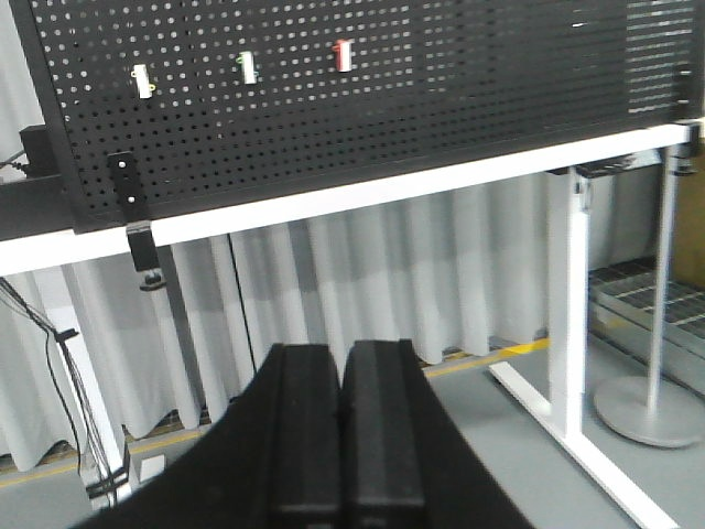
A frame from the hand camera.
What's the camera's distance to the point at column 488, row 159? 81.8 centimetres
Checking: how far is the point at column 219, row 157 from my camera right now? 71.4 centimetres
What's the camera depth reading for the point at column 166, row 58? 66.3 centimetres
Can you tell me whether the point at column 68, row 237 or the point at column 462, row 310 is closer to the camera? the point at column 68, row 237
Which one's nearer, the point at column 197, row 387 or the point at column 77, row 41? the point at column 77, row 41
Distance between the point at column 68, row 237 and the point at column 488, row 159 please 59.4 centimetres
